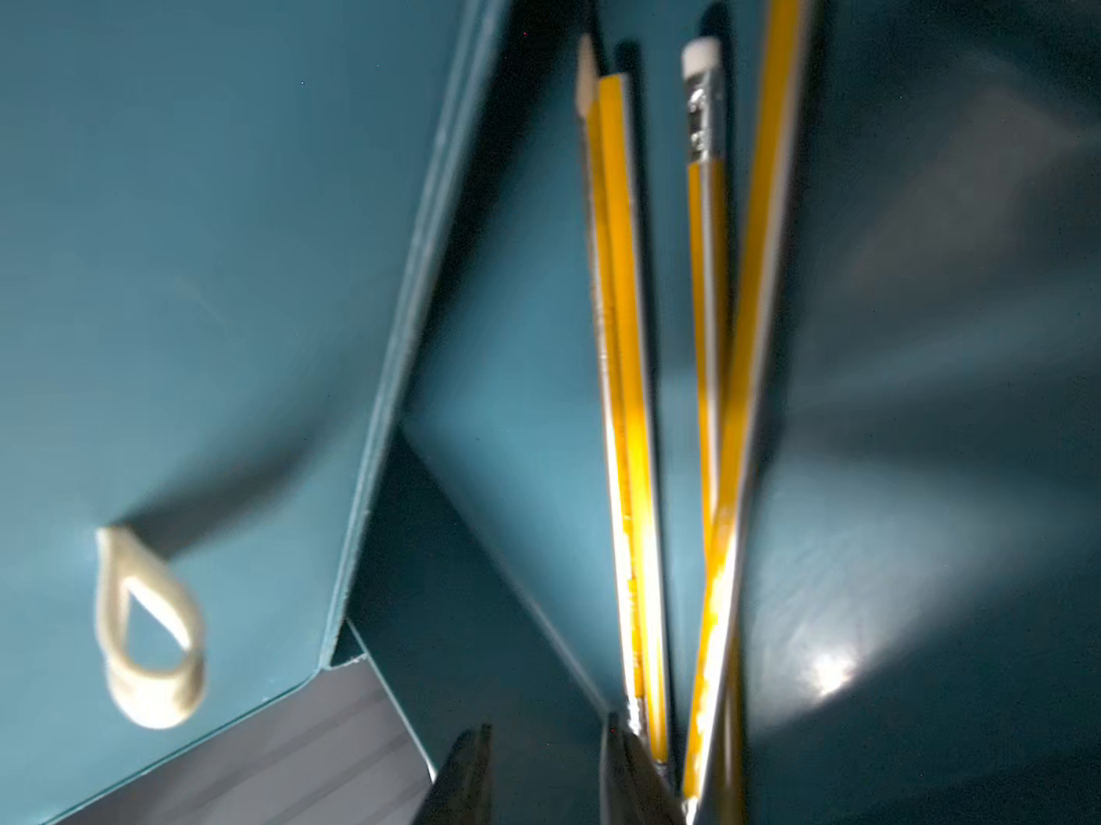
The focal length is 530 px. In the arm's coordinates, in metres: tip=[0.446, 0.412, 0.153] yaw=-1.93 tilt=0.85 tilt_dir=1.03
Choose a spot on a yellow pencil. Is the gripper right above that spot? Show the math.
Yellow pencil: at (785, 47)
Where the gripper would land: (729, 623)
Error right in the picture ≈ 0.006 m
Error up in the picture ≈ 0.109 m
Picture right, in the arm's axes = (cos(yaw), sin(yaw)) = (cos(-1.93), sin(-1.93)) = (-0.352, -0.936)
Picture up, in the arm's axes = (-sin(yaw), cos(yaw)) = (0.936, -0.352)
Move = error right × picture right + error up × picture up = 0.006 × (-0.352, -0.936) + 0.109 × (0.936, -0.352) = (0.100, -0.044) m
Goal = tip + move = (0.446, 0.412) + (0.100, -0.044) = (0.546, 0.368) m
Distance to move = √(0.100² + (-0.044)²) = 0.109 m
Lined up (within 0.02 m)? 0.109 ≥ 0.02, so no
